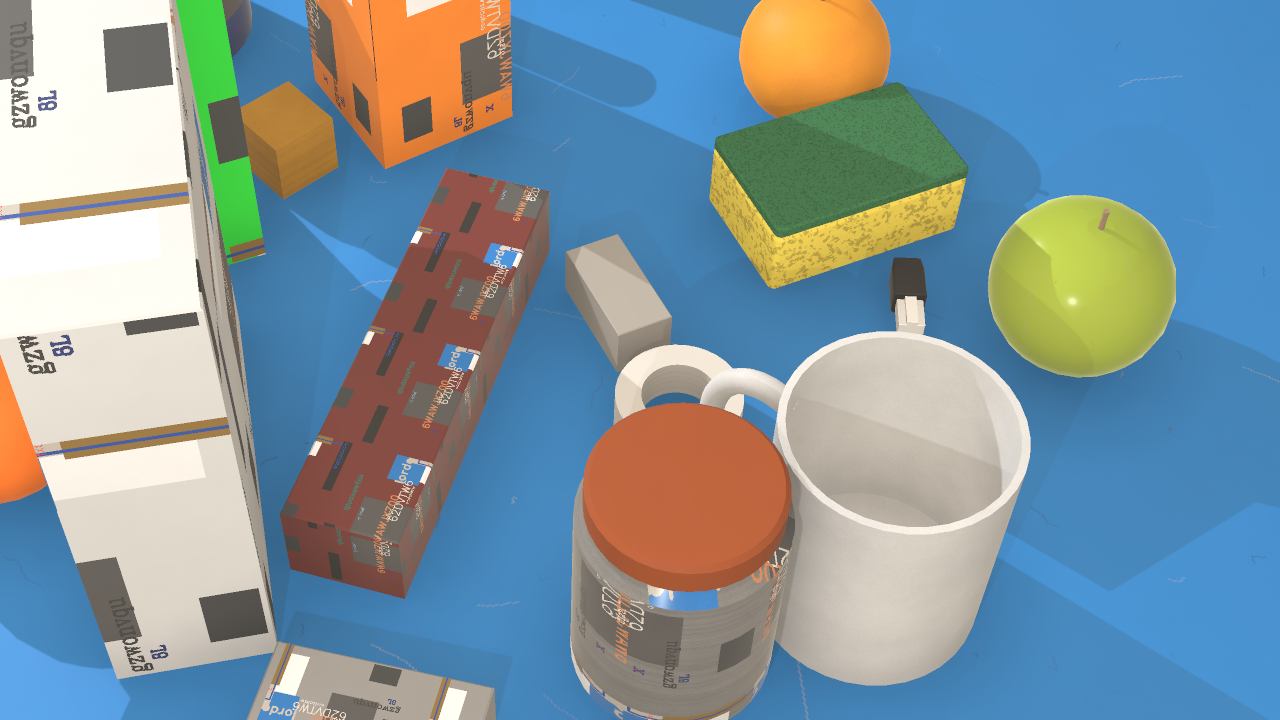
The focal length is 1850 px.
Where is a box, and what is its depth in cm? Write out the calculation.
Location: (418, 386)
Edges: (357, 354), (483, 406)
Apparent size = √((483 - 357)² + (406 - 354)²) = 136 px
Physical size ≈ 5.7 cm
Depth = focal length × physical size / apparent size = 1850 × 5.7 / 136 = 77.5 cm
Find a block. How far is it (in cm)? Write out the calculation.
Location: (288, 139)
Edges: (263, 95), (313, 181)
Apparent size = √((313 - 263)² + (181 - 95)²) = 99 px
Physical size ≈ 4.5 cm
Depth = focal length × physical size / apparent size = 1850 × 4.5 / 99 = 84.1 cm
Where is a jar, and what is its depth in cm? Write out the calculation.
Location: (679, 563)
Edges: (572, 559), (788, 564)
Apparent size = √((788 - 572)² + (564 - 559)²) = 216 px
Physical size ≈ 7.4 cm
Depth = focal length × physical size / apparent size = 1850 × 7.4 / 216 = 63.4 cm
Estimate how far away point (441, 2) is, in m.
0.81
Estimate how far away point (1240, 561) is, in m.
0.75
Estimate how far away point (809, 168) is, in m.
0.82
